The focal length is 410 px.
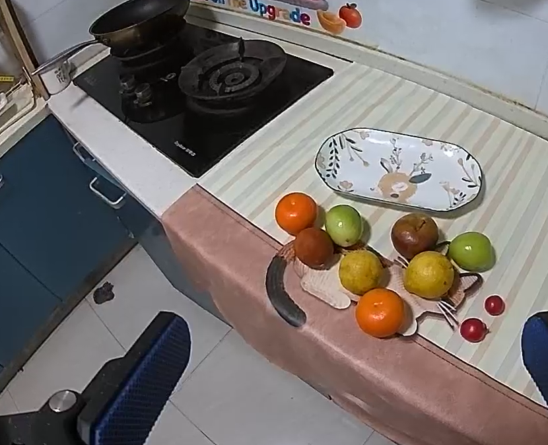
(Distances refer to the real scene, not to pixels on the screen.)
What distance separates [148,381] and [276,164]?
2.094 feet

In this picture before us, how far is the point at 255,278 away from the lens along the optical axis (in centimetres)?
58.8

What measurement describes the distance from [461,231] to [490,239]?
4.7 centimetres

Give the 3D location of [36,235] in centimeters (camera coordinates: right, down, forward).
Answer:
(-84.8, 5.8, 125.8)

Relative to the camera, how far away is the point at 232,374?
4.228 feet

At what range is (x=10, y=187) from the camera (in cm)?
109.5

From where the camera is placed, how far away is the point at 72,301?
1.52 metres

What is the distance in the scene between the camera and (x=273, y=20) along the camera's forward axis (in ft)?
3.27

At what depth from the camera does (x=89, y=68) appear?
1.12 m

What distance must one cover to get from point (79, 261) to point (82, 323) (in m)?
0.26

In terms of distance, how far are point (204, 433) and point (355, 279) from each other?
967 mm

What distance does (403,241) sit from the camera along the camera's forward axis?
529 millimetres

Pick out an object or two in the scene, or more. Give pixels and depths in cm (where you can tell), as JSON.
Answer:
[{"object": "gas hob", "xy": [206, 84], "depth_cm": 87.8}, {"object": "empty oval patterned plate", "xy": [399, 171], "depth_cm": 64.9}, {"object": "small cat-shaped board", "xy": [324, 288], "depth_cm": 55.7}, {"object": "frying pan", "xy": [140, 18]}]

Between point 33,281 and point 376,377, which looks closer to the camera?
point 376,377

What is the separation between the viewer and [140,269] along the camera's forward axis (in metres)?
1.62

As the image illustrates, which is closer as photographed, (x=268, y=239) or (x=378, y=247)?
(x=378, y=247)

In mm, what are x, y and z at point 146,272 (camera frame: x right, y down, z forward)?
(-526, 205, 1602)
